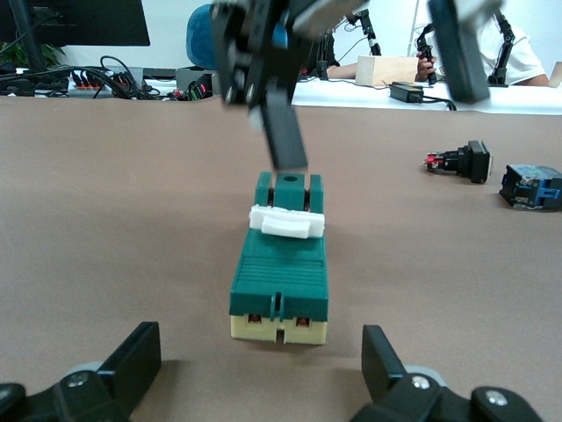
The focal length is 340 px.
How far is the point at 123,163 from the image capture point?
0.377m

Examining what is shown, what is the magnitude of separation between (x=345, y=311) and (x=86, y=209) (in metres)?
0.224

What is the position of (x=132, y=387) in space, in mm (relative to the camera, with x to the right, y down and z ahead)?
(-55, 63, 122)

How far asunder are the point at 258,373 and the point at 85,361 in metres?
0.077

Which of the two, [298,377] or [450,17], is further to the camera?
[450,17]

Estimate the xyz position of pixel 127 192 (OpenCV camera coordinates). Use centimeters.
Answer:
(-14.3, -2.1, 31.0)

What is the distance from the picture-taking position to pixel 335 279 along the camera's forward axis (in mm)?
207

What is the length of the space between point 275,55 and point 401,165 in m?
0.239

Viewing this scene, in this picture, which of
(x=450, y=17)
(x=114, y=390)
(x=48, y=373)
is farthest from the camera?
(x=450, y=17)

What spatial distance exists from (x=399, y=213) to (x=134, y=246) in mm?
209

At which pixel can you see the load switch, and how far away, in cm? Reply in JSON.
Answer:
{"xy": [279, 264], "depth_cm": 16.8}

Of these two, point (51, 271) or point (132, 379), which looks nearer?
point (132, 379)

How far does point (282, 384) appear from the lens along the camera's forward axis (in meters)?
0.142

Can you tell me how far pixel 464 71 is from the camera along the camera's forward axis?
0.197 metres

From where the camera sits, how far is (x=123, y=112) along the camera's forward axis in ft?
2.011

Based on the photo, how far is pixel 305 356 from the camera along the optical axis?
0.508 feet

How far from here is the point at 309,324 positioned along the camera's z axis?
0.155 meters

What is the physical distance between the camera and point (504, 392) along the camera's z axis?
0.096m
